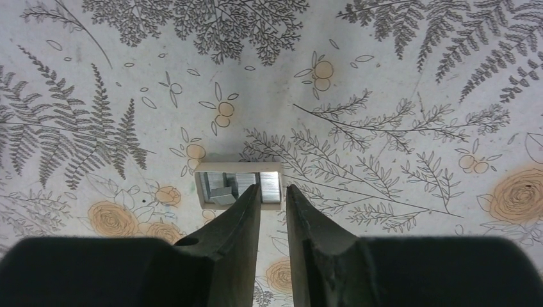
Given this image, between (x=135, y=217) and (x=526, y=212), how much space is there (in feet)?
0.90

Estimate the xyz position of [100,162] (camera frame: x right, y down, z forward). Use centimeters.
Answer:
(-12.1, 0.4, 19.1)

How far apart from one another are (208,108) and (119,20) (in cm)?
6.6

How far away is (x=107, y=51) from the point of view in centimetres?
15.7

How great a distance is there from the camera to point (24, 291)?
0.03 meters

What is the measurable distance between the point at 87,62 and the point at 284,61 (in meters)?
0.12

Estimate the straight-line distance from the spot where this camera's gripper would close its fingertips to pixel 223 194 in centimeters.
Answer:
5.1

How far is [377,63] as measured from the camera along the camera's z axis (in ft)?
0.49

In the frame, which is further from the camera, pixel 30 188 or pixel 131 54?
pixel 30 188

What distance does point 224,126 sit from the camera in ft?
0.56

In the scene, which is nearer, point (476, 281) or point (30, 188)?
point (476, 281)

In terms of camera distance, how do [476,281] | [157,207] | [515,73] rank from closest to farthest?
[476,281]
[515,73]
[157,207]

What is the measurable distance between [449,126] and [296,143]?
89mm

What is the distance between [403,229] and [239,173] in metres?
0.12

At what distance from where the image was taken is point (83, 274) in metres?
0.03

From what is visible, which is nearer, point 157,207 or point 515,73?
point 515,73

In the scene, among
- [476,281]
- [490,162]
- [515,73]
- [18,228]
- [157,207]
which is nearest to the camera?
[476,281]

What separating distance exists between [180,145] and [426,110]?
0.495 feet

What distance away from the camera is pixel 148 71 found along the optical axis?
0.527 ft

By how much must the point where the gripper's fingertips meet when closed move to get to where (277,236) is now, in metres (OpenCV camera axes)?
(0.003, 0.042, 0.058)

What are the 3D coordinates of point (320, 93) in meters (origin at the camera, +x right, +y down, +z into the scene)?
(0.026, -0.036, 0.158)

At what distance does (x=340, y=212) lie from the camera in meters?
0.19

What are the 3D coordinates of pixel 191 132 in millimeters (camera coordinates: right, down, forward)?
(-53, -15, 175)

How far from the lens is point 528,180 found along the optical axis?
0.559 ft

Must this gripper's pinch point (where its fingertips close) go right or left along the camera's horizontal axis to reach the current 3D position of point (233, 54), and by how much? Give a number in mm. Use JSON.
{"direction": "left", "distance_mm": 22}

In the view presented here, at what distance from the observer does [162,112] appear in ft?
0.56

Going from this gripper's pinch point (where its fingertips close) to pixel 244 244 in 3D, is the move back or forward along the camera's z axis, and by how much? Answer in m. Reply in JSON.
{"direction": "back", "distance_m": 0.059}
